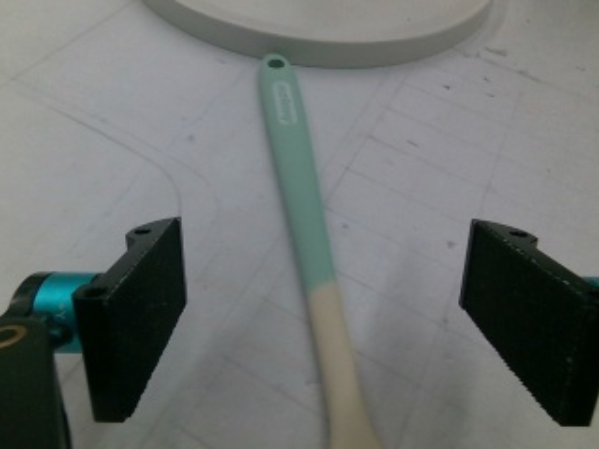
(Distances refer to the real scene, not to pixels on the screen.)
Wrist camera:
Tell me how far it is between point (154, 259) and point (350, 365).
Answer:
5.8 centimeters.
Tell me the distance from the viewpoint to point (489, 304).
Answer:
8.8 centimeters.
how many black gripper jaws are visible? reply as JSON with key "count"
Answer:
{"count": 2}
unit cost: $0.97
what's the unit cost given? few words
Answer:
$0.97 per unit
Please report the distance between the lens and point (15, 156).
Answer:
13.4 centimeters.
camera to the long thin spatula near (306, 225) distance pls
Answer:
12.5 centimeters.
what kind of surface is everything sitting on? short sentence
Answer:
It's a whitish flat surface with faint lines and scuff marks.
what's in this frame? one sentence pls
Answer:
A utensil with a green handle and a beige lower part lies between two black gripper jaws, with the edge of a pale round object at the top.
